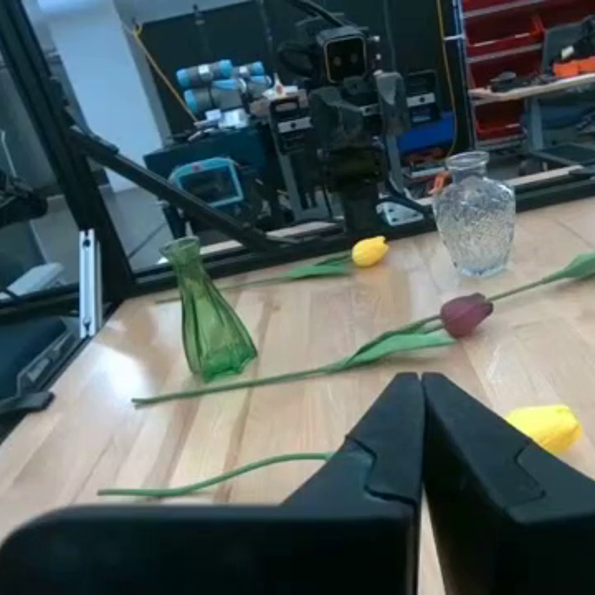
An instruction says 'move ___ from the yellow tulip at pixel (547, 422) to reach the green vase' in the camera's view. Which word would make it wrong, right or left?
right

Measuring horizontal pixel position from the image's left edge, is the green vase farther from that edge than the dark red tulip at pixel (463, 313)?
no

If you slide a sheet of paper down over the printed photo from its top edge, which of the yellow tulip at pixel (547, 422) or the dark red tulip at pixel (463, 313) gets hidden first?
the dark red tulip

